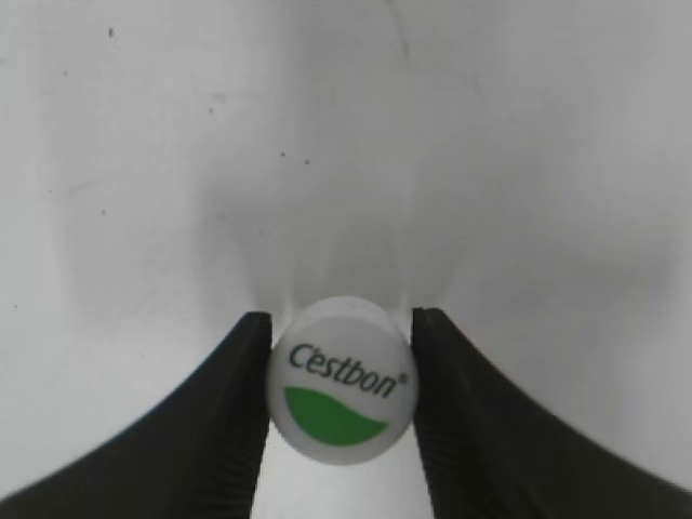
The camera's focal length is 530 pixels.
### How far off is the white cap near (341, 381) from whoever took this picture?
roughly 10.8 centimetres

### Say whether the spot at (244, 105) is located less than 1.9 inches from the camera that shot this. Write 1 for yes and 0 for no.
0

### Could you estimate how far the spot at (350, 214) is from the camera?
roughly 12.2 centimetres

